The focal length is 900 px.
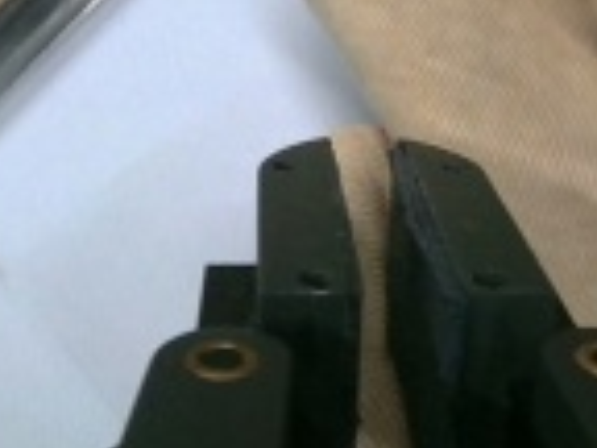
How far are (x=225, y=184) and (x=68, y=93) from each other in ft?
0.108

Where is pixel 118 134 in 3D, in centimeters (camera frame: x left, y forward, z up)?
(2.9, 14.2, 1.4)

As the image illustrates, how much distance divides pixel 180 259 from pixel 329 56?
3.9 cm

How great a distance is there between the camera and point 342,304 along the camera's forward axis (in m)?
0.074

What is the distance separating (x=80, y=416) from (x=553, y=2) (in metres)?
0.083

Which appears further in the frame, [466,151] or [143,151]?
[143,151]

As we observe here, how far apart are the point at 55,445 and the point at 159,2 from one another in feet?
0.239

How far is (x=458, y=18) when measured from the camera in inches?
4.18

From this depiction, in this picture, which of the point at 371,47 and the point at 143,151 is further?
the point at 143,151

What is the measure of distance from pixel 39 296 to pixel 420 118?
0.064 meters

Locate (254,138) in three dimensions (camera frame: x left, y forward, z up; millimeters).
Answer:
(7, 137, 13)

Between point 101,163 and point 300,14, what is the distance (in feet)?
0.130

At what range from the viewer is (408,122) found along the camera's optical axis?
10.5 centimetres

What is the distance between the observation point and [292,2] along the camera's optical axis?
14.5cm

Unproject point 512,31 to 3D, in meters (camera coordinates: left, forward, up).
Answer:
(-0.025, 0.107, 0.023)

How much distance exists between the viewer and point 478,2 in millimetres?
107

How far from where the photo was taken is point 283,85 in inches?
5.49

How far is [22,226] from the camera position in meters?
0.138

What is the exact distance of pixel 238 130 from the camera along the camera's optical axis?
0.138 meters

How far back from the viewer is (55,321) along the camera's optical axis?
131 mm
